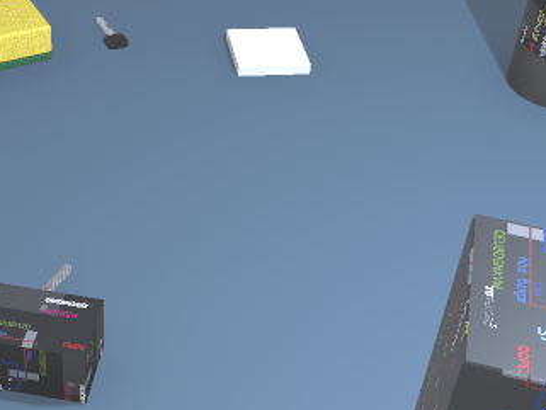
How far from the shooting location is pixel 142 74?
2.510 feet

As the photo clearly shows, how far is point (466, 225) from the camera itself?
0.67 m

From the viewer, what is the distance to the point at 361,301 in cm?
60.3

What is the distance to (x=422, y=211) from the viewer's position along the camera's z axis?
67.3cm

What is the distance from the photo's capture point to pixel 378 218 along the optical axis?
26.10 inches

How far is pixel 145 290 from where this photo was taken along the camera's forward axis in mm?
590

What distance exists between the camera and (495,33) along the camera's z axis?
86.9 cm

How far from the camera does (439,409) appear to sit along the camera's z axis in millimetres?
396

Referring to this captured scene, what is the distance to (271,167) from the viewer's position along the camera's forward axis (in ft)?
2.27
